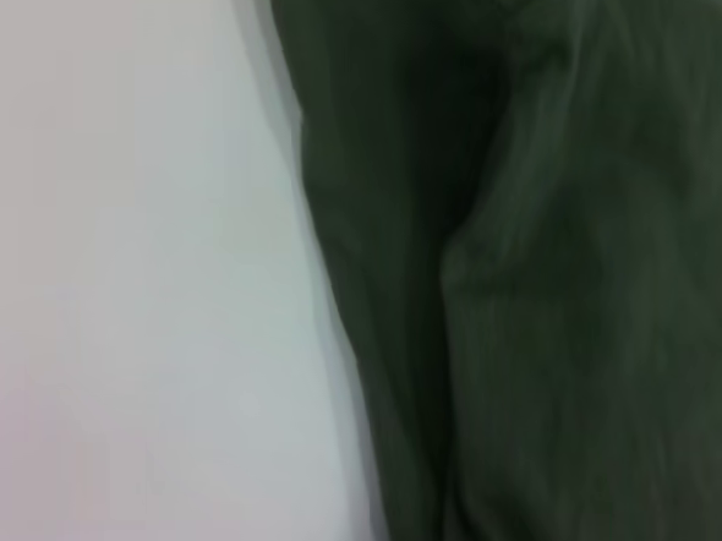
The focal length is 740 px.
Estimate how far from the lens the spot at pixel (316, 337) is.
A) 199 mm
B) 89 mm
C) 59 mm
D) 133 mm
A
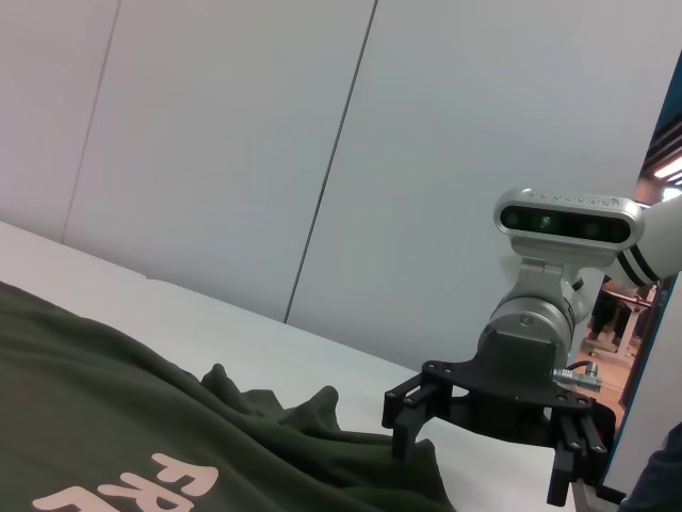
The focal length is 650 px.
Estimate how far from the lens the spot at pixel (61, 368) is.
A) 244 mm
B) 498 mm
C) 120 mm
B
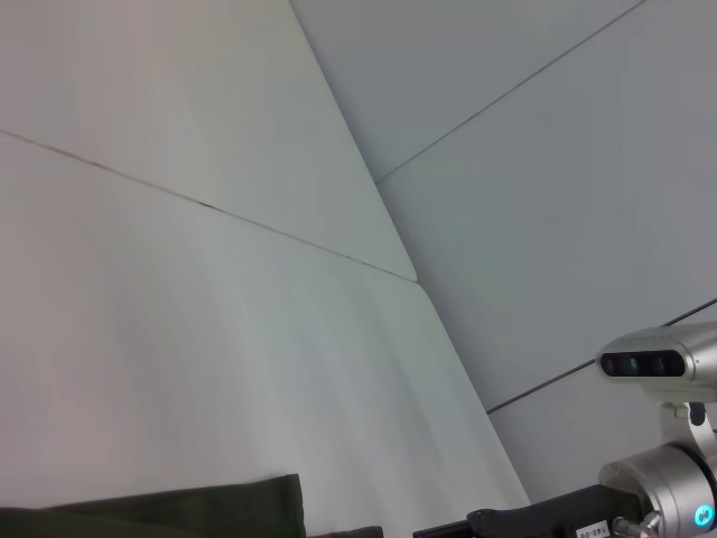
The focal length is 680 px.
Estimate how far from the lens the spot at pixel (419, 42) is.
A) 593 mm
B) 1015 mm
B
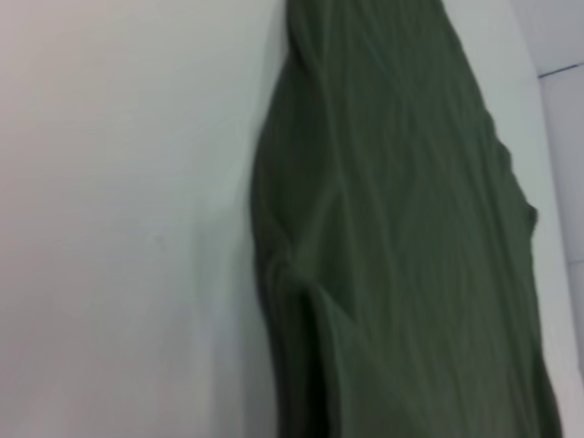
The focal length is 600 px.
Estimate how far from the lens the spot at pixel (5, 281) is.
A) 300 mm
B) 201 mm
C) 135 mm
C
